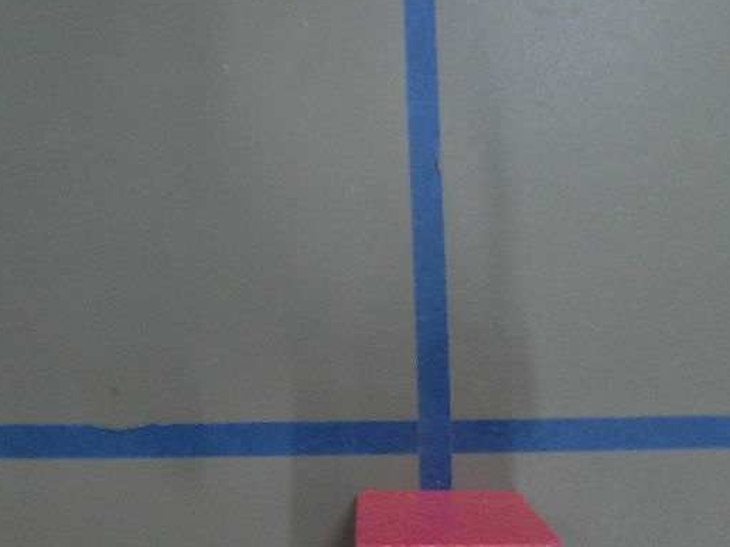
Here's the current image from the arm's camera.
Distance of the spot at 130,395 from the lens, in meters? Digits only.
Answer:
0.230
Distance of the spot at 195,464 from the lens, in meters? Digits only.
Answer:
0.228
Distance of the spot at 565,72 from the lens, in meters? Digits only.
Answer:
0.239
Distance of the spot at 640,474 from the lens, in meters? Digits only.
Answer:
0.226
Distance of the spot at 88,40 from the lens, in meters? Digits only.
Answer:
0.242
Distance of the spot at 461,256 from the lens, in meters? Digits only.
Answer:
0.233
